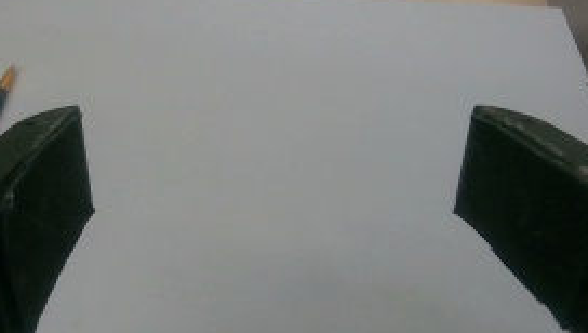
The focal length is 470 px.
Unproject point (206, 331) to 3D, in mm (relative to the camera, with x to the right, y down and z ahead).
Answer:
(-34, 64, 183)

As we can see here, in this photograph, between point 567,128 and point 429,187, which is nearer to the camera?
point 429,187

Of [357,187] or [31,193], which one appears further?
[357,187]

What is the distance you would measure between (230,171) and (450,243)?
113mm

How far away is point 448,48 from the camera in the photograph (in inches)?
13.83

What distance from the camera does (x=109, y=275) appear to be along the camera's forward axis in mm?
202

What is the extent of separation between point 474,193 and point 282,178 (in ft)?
0.499

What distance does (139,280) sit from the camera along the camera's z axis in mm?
200

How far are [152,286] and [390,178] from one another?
12.8cm

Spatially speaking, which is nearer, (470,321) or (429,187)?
(470,321)

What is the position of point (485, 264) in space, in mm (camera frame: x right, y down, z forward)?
(78, 40, 206)

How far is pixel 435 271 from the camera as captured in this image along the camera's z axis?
20.4cm

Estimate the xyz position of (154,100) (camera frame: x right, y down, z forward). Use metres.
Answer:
(-0.094, -0.044, 0.308)

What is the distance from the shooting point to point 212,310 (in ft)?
0.624

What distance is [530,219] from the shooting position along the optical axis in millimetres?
88

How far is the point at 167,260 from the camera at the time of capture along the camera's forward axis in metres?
0.208

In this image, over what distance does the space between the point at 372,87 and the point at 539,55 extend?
123 millimetres

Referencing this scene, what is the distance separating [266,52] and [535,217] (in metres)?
0.291

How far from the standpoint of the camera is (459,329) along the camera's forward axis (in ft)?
0.607

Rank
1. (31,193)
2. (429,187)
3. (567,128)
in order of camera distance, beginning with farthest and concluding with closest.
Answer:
1. (567,128)
2. (429,187)
3. (31,193)

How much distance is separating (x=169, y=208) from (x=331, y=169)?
3.42 inches

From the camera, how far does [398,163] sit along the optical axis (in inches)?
10.08

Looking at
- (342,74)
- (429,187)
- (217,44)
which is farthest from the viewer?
(217,44)
